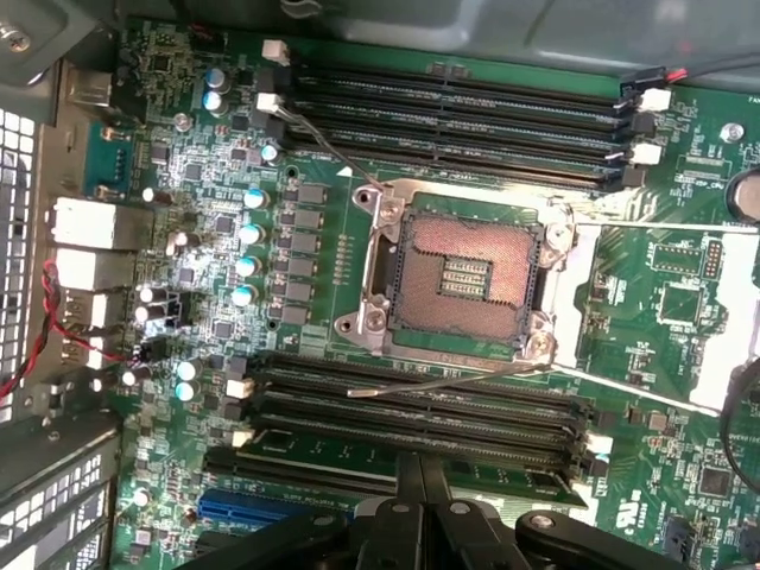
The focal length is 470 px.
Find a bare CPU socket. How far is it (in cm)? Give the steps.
Location: (463, 279)
Edges: (397, 268), (531, 287)
Size in pixels = sqrt((531 - 397)^2 + (287 - 268)^2) = 135 px
Real size ≈ 5.8 cm
Depth = focal length * real size / size in pixels = 470 * 5.8 / 135 = 20.2 cm
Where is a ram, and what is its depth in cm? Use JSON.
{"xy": [356, 454], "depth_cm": 19.3}
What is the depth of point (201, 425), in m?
0.212
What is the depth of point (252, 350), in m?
0.209
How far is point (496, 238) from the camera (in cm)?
19.8
